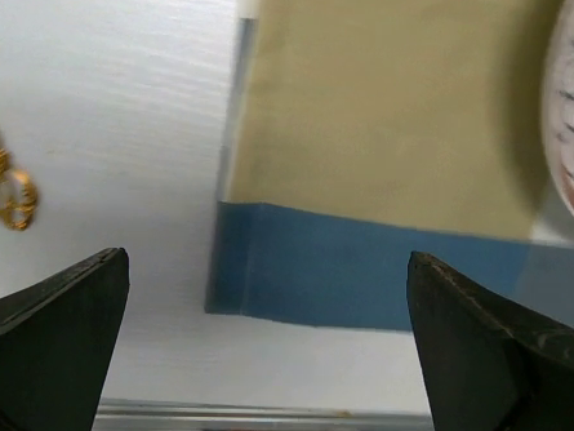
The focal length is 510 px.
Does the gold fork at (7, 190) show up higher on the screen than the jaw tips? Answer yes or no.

Yes.

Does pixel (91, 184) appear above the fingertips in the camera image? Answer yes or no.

Yes.

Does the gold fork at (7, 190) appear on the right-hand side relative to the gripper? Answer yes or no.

No.

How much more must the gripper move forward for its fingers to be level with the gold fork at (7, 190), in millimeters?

73 millimeters.

